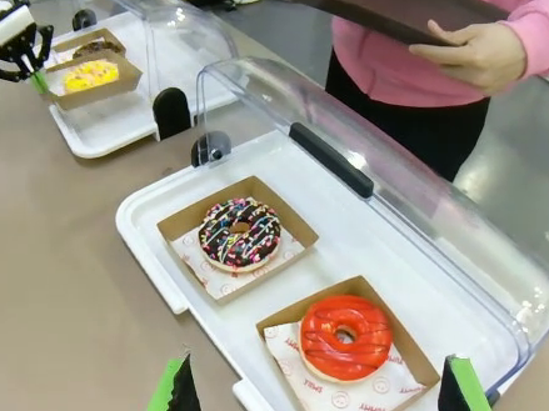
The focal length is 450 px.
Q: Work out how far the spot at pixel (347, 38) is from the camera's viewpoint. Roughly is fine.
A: Approx. 30 inches.
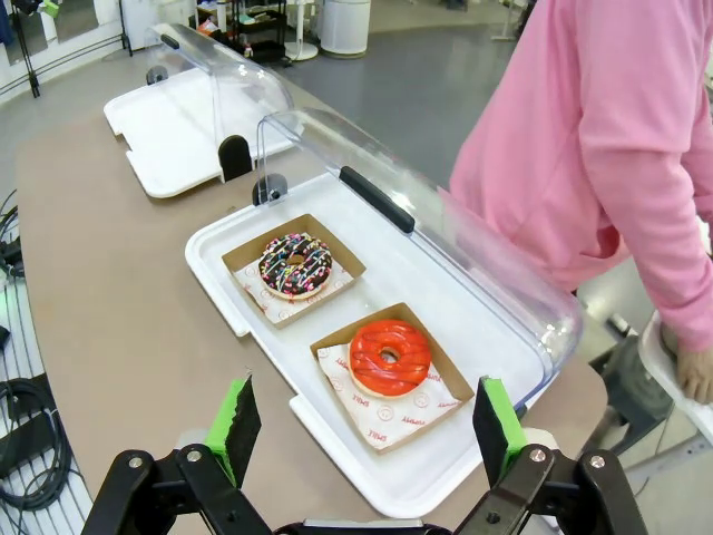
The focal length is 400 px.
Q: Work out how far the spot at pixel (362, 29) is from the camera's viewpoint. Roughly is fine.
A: Approx. 116 inches.
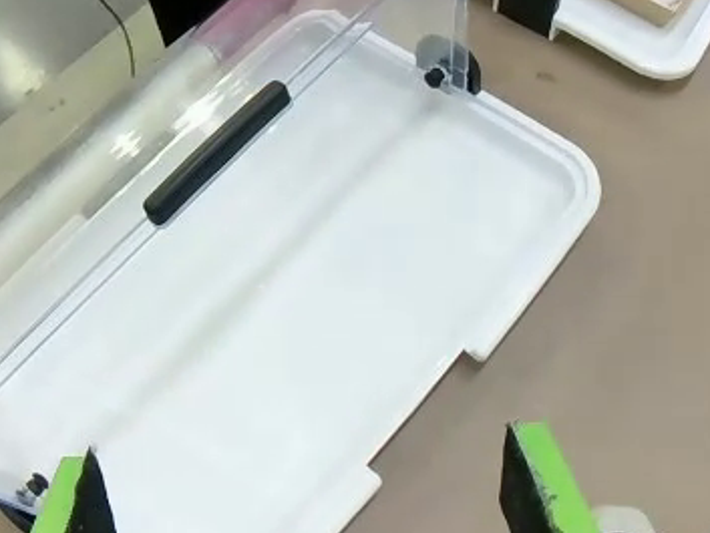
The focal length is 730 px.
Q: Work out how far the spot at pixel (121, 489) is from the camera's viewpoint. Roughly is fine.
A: Approx. 18 inches.
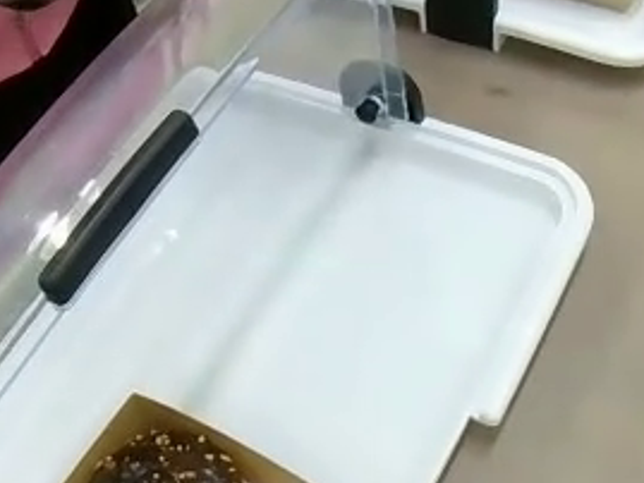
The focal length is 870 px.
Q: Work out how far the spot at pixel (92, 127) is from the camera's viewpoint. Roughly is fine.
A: Approx. 14 inches.
